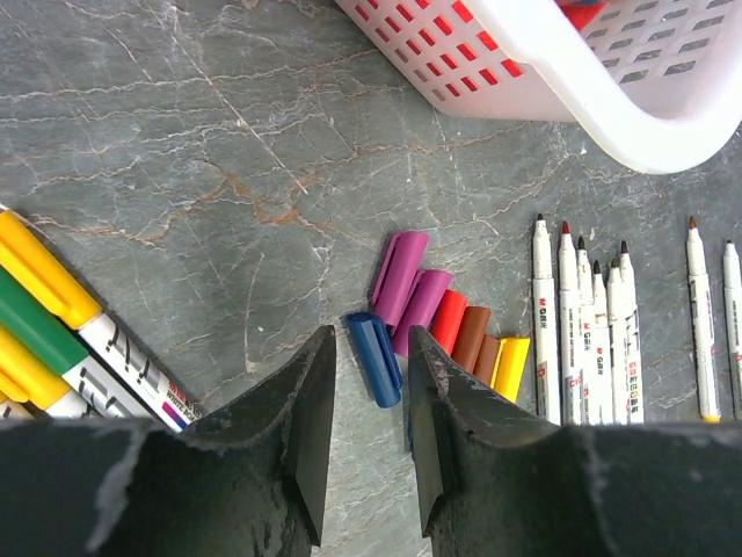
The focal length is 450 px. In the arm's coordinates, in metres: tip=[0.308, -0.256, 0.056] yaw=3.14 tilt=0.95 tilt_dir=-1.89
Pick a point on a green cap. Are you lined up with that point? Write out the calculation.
Green cap: at (24, 316)
Where the gripper would land, going straight down: (330, 325)
Error right in the image ≈ -0.102 m
Error up in the image ≈ 0.008 m
Image right, in the arm's axes = (cos(yaw), sin(yaw)) = (cos(3.14), sin(3.14)) = (-1.000, 0.002)
Image up, in the arm's axes = (-sin(yaw), cos(yaw)) = (-0.002, -1.000)
Move = error right × image right + error up × image up = -0.102 × (-1.000, 0.002) + 0.008 × (-0.002, -1.000) = (0.102, -0.008) m
Goal = tip + move = (0.308, -0.256) + (0.102, -0.008) = (0.410, -0.264) m
Length of the move = √(0.102² + (-0.008)²) = 0.102 m
Lined up (within 0.02 m)? 0.102 ≥ 0.02, so no
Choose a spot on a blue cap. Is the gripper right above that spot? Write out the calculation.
Blue cap: at (369, 335)
Where the gripper would land, going straight down: (330, 325)
Error right in the image ≈ 0.013 m
Error up in the image ≈ -0.004 m
Image right, in the arm's axes = (cos(yaw), sin(yaw)) = (cos(3.14), sin(3.14)) = (-1.000, 0.002)
Image up, in the arm's axes = (-sin(yaw), cos(yaw)) = (-0.002, -1.000)
Move = error right × image right + error up × image up = 0.013 × (-1.000, 0.002) + (-0.004) × (-0.002, -1.000) = (-0.013, 0.004) m
Goal = tip + move = (0.308, -0.256) + (-0.013, 0.004) = (0.295, -0.252) m
Length of the move = √((-0.013)² + 0.004²) = 0.014 m
Lined up (within 0.02 m)? 0.014 < 0.02, so yes
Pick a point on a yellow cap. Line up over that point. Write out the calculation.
Yellow cap: at (27, 260)
Where the gripper would land, going straight down: (330, 325)
Error right in the image ≈ -0.101 m
Error up in the image ≈ 0.025 m
Image right, in the arm's axes = (cos(yaw), sin(yaw)) = (cos(3.14), sin(3.14)) = (-1.000, 0.002)
Image up, in the arm's axes = (-sin(yaw), cos(yaw)) = (-0.002, -1.000)
Move = error right × image right + error up × image up = -0.101 × (-1.000, 0.002) + 0.025 × (-0.002, -1.000) = (0.101, -0.025) m
Goal = tip + move = (0.308, -0.256) + (0.101, -0.025) = (0.409, -0.281) m
Length of the move = √(0.101² + (-0.025)²) = 0.104 m
Already lined up (within 0.02 m)? 0.104 ≥ 0.02, so no
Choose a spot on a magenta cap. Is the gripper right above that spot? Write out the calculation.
Magenta cap: at (406, 250)
Where the gripper would land, going straight down: (330, 325)
Error right in the image ≈ 0.030 m
Error up in the image ≈ 0.031 m
Image right, in the arm's axes = (cos(yaw), sin(yaw)) = (cos(3.14), sin(3.14)) = (-1.000, 0.002)
Image up, in the arm's axes = (-sin(yaw), cos(yaw)) = (-0.002, -1.000)
Move = error right × image right + error up × image up = 0.030 × (-1.000, 0.002) + 0.031 × (-0.002, -1.000) = (-0.030, -0.031) m
Goal = tip + move = (0.308, -0.256) + (-0.030, -0.031) = (0.278, -0.287) m
Length of the move = √((-0.030)² + (-0.031)²) = 0.043 m
Lined up (within 0.02 m)? 0.043 ≥ 0.02, so no
